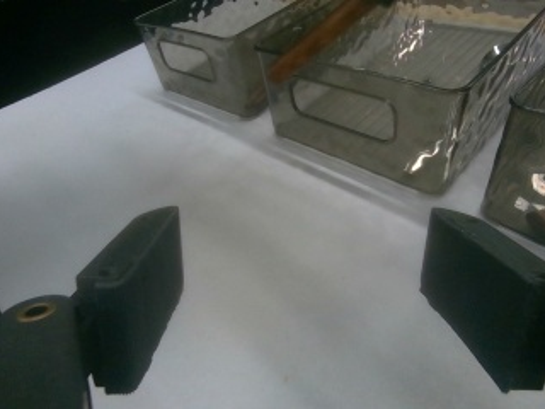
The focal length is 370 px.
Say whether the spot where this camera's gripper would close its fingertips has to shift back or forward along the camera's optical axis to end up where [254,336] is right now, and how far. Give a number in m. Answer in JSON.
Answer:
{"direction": "forward", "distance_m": 0.081}

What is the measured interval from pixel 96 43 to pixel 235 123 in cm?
89.3

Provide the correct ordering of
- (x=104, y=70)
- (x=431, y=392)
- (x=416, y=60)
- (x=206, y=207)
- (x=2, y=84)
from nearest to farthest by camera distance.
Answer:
(x=431, y=392) < (x=206, y=207) < (x=416, y=60) < (x=104, y=70) < (x=2, y=84)

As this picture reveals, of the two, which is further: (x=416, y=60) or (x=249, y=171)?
(x=416, y=60)

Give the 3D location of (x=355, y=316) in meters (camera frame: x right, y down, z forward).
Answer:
(0.043, 0.058, 0.192)

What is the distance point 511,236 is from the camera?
0.209m

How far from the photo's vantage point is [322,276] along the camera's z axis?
8.38 inches

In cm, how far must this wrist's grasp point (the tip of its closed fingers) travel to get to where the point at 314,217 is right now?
13.5

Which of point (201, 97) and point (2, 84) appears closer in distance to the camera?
point (201, 97)

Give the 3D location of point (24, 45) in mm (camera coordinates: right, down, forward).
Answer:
(-649, -417, 954)

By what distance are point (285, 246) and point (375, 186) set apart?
77 mm

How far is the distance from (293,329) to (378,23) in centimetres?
33.1

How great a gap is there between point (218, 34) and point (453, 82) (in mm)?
280

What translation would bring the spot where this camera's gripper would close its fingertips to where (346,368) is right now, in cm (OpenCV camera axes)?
(2.7, 7.1, 6.2)

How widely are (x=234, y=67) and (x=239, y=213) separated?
0.430ft

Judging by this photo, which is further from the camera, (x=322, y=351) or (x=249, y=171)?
(x=249, y=171)

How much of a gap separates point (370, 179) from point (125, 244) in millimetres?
209

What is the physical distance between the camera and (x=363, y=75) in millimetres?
216

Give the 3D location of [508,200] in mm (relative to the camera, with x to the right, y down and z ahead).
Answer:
(128, -2, 201)

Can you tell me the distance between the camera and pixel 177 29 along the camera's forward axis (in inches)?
12.92

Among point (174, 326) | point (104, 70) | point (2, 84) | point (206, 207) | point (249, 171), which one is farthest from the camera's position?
point (2, 84)

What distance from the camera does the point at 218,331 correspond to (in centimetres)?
19.9

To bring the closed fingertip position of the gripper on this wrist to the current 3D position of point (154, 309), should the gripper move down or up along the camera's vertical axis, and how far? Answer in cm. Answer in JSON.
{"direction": "down", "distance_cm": 1.7}

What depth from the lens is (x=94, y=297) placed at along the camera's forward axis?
0.220 feet

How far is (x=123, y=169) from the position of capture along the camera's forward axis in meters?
0.322

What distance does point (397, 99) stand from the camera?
0.687 feet

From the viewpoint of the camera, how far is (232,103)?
0.342 metres
